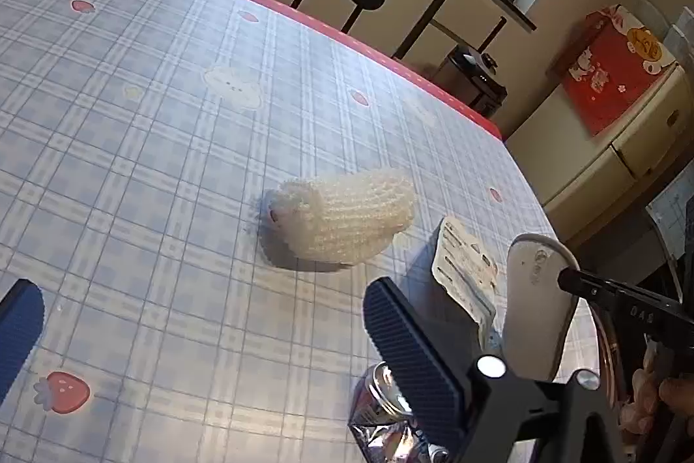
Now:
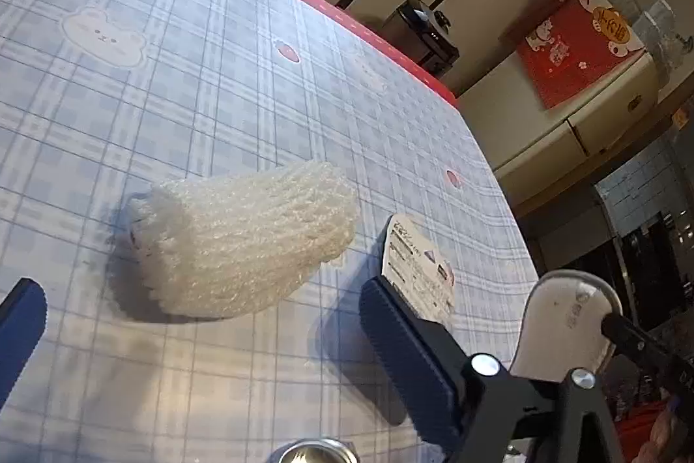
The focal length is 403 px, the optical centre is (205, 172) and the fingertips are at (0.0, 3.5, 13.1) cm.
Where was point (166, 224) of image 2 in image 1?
[301, 197]
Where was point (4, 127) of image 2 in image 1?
[180, 143]
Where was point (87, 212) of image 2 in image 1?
[242, 199]
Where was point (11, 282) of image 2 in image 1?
[197, 240]
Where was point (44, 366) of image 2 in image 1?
[222, 291]
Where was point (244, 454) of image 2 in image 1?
[349, 365]
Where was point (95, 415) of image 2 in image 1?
[254, 326]
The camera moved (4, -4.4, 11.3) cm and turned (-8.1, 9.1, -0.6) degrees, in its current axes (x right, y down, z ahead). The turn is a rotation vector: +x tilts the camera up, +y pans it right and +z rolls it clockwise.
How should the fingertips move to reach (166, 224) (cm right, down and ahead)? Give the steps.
Match in image 1: (301, 197)
Lens distortion: small
Corrected for the turn = (301, 197) rotated by (8.1, -9.1, 0.6) degrees = (235, 141)
Shift in y = 141 - 224 = -83 px
Pixels from centre = 141 - 172 = -31 px
Depth = (focal length · move down - pixels from centre · move ahead) / shift = (403 · (-4.4) - (-31) · 11.3) / (-83) = (-1773.2 - (-350.3)) / (-83) = -1422.9 / (-83) = 17.1 cm
Right of the camera = (x - centre x) · depth / focal length = (166 - 205) · 17.1 / 403 = -1.7 cm
Down from the camera = (y - centre y) · depth / focal length = (224 - 172) · 17.1 / 403 = 2.2 cm
Offset = (right, down, depth) - fingertips = (-1.7, 2.2, 17.1) - (0.0, 3.5, 13.1) = (-1.7, -1.3, 4.0) cm
Between the fingers? no
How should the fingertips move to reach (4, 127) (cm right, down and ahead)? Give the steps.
Match in image 1: (180, 143)
Lens distortion: too large to triangulate
Estimated depth ≈ 20.1 cm
Right of the camera ≈ -11.1 cm
Down from the camera ≈ -2.5 cm
Offset = (right, down, depth) - fingertips = (-11.1, -2.5, 20.1) - (0.0, 3.5, 13.1) = (-11.1, -6.0, 7.0) cm
Between the fingers? no
